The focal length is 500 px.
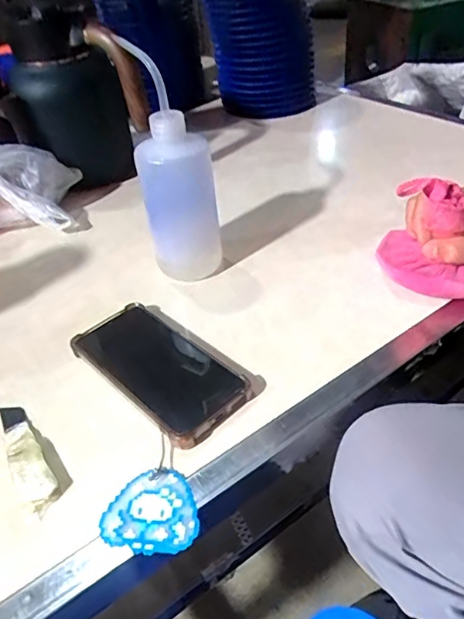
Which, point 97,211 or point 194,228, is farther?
point 97,211

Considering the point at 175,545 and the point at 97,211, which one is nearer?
the point at 175,545

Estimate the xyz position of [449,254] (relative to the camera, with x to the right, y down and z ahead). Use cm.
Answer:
(19.9, -5.0, 45.4)

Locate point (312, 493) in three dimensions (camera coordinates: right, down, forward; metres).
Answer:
(0.081, 0.185, 0.500)

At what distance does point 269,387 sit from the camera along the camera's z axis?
1.324ft

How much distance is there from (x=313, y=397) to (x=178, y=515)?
138 millimetres

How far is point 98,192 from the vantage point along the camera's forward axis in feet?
2.277

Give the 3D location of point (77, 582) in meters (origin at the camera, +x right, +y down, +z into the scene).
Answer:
(-0.093, 0.164, 0.299)

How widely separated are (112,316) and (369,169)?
1.365ft

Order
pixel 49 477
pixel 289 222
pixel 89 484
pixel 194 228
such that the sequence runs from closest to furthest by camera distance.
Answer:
pixel 49 477 → pixel 89 484 → pixel 194 228 → pixel 289 222

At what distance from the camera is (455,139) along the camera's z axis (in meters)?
0.696

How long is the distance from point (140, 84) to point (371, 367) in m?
0.474

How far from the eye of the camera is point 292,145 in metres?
0.769

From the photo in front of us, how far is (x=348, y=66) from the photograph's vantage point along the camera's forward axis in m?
2.238

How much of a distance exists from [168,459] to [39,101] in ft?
1.659

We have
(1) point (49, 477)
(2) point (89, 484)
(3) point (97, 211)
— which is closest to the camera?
(1) point (49, 477)

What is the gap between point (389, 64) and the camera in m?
1.888

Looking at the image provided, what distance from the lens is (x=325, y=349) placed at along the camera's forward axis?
0.434 metres

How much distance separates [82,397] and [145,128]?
0.378 meters

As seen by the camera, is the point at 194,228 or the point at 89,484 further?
the point at 194,228

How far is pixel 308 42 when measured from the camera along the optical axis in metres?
0.873

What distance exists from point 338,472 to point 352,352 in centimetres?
10.3

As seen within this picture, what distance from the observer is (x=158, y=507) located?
33.1 cm
